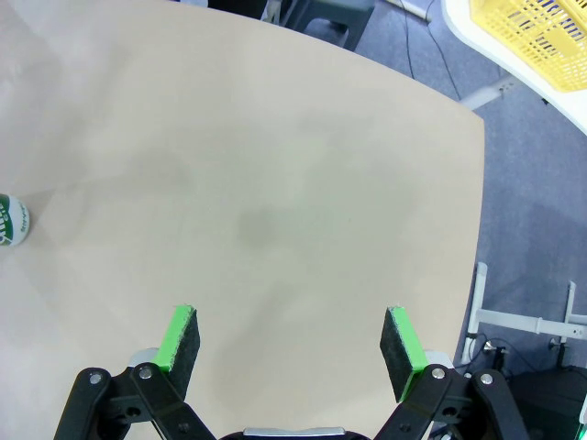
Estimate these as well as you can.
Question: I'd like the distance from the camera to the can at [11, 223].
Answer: roughly 235 mm

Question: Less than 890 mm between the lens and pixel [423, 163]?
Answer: yes

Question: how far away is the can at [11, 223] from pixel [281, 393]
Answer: roughly 327 mm

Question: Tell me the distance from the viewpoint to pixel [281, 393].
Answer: roughly 321 mm

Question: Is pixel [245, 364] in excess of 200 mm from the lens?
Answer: yes

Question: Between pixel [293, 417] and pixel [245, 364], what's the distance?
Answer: roughly 85 mm

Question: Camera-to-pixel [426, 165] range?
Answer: roughly 387 mm

